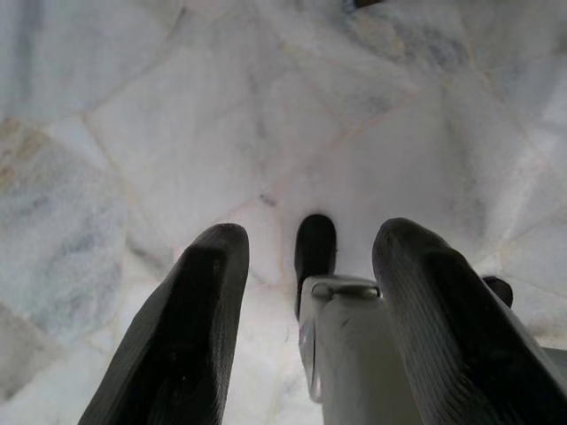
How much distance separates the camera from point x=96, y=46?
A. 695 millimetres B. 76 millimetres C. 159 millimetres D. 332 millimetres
A
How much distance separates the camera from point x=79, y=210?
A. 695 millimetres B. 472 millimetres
A
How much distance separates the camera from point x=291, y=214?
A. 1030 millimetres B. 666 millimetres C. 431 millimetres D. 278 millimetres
B
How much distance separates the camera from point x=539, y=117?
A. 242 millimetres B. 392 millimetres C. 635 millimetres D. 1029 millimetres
C
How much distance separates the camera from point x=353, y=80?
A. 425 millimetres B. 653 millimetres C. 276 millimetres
B
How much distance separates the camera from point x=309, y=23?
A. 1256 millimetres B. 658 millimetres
B
